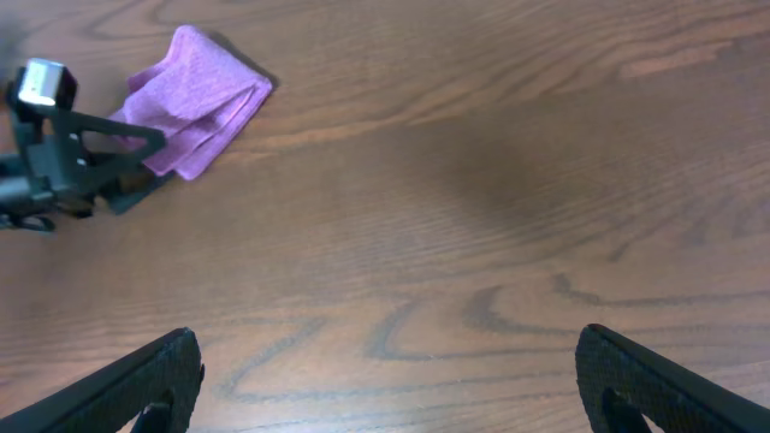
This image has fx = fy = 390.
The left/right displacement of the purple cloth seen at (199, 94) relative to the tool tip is 19.5 cm left.
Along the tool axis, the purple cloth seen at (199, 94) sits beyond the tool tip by 35.2 cm.
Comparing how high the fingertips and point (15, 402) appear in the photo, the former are higher.
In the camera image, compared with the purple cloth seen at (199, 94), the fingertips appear lower.
